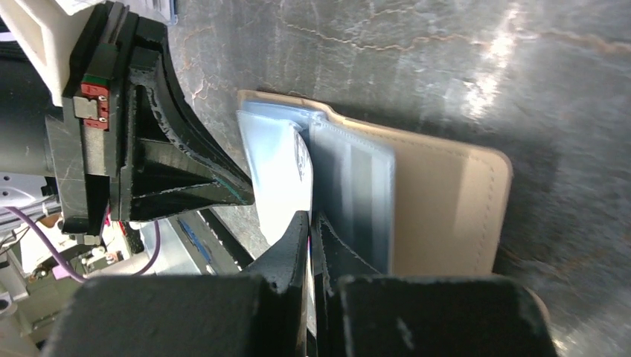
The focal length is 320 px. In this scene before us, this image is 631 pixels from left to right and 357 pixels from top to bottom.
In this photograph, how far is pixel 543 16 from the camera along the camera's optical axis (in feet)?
0.246

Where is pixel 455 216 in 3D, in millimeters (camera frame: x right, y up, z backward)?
(45, -12, -103)

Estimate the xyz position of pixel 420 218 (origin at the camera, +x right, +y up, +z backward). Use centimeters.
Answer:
(3.8, -1.4, -11.4)

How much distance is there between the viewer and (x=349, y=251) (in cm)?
9.4

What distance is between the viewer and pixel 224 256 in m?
0.339

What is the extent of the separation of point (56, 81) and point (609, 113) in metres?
0.157

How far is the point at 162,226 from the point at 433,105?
57.0 centimetres

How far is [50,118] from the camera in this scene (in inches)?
4.46

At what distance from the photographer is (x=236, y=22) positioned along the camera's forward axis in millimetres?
184

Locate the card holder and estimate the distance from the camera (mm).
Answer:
(446,201), 104 mm

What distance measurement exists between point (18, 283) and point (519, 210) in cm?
105.0

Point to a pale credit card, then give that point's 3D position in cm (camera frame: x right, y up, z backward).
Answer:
(280, 168), at (-1.8, 0.6, -17.3)

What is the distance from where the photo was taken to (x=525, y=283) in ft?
0.318

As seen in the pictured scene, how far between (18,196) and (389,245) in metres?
0.476

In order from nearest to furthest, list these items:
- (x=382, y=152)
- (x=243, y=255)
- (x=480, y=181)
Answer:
(x=480, y=181) → (x=382, y=152) → (x=243, y=255)

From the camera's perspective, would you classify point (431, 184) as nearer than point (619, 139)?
No

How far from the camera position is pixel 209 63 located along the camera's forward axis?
23.0 centimetres

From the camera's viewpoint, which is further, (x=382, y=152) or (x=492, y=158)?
(x=382, y=152)

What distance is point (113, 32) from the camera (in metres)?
0.131
